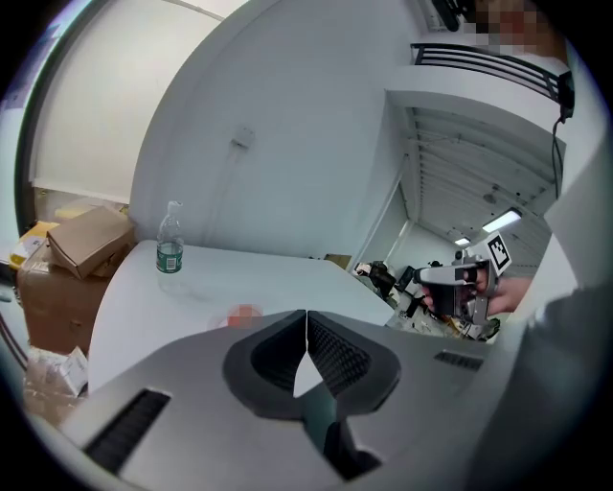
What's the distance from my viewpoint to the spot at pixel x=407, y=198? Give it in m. approximately 3.119 m
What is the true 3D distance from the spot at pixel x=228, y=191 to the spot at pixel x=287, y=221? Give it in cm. approximately 39.1 cm
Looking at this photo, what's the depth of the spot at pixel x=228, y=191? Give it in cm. approximately 56.8 cm
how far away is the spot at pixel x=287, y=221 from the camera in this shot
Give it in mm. approximately 873 mm
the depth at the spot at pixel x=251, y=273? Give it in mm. approximately 524 mm
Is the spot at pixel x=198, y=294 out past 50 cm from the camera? no
